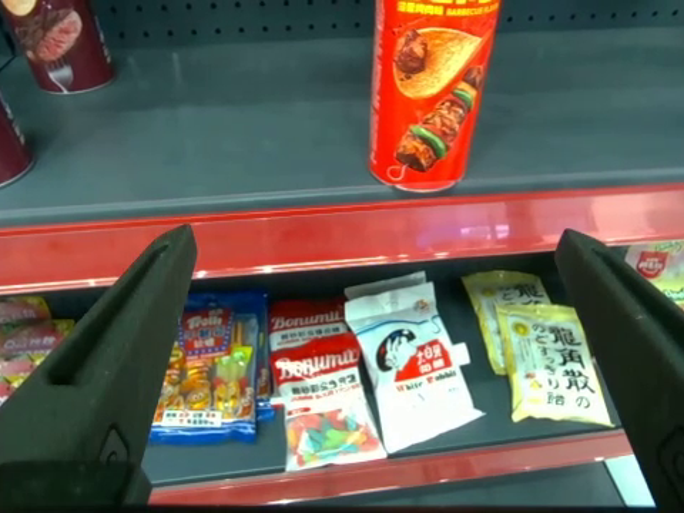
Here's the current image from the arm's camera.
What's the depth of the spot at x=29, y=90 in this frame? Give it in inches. The camera is 16.4 inches from the spot at x=29, y=90.
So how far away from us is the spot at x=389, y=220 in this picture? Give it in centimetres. The camera is 28.8 centimetres from the spot at x=389, y=220.
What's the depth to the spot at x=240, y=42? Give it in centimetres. About 50.7 centimetres.
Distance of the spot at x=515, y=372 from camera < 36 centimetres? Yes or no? No.
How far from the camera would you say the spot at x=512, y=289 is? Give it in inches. Roughly 29.7 inches from the viewpoint.
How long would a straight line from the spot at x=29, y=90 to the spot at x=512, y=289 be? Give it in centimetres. About 68.3 centimetres.
